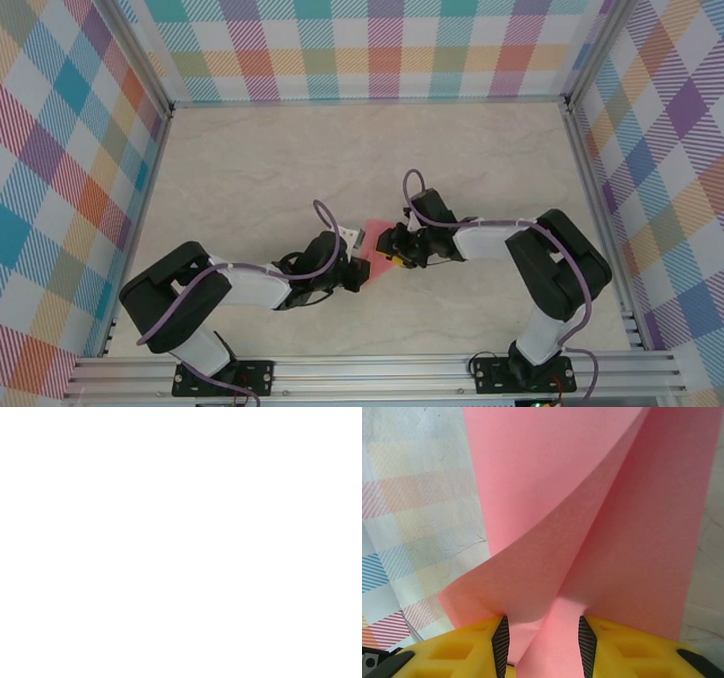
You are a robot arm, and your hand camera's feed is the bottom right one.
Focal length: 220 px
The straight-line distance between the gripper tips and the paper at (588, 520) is 49 millimetres.
